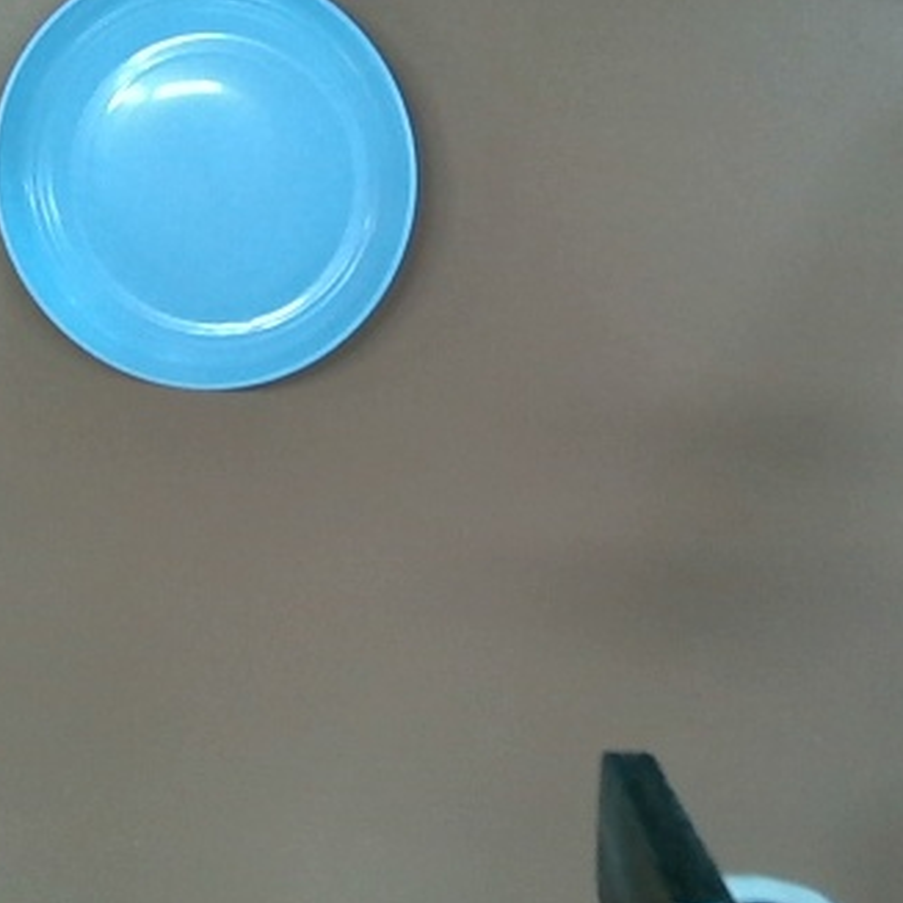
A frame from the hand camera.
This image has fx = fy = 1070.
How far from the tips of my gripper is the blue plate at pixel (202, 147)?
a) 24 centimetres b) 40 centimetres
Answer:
b
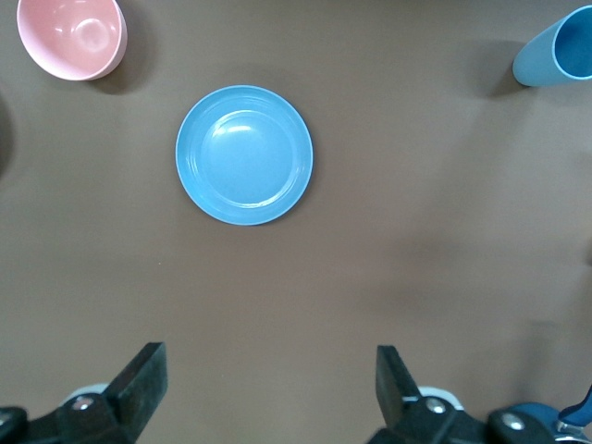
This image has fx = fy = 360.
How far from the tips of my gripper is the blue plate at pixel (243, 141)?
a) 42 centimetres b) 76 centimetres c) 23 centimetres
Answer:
a
